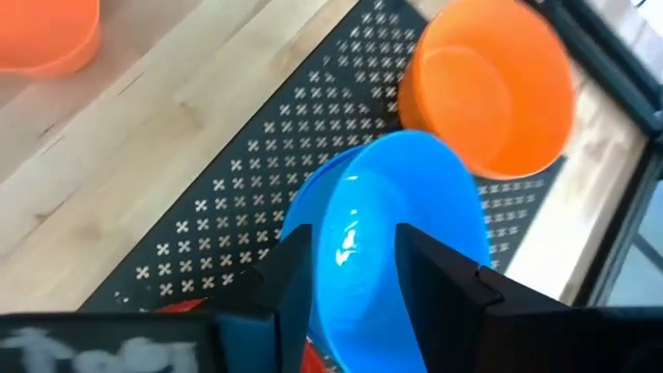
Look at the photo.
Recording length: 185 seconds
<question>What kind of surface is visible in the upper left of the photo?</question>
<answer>It is a light surface with a wood grain look.</answer>
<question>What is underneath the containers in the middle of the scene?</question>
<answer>A black strip patterned with small white crosses is underneath them.</answer>
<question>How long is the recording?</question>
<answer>The recording is 185 seconds long.</answer>
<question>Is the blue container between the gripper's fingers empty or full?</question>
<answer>The blue container looks empty.</answer>
<question>Less than 20 inches from the camera: is that where the spot at pixel (161, 99) is? Write 1 for yes and 0 for no.</question>
<answer>1</answer>
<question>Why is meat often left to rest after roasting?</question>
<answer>Resting lets the juices settle back through the meat so that less runs out when it is cut.</answer>
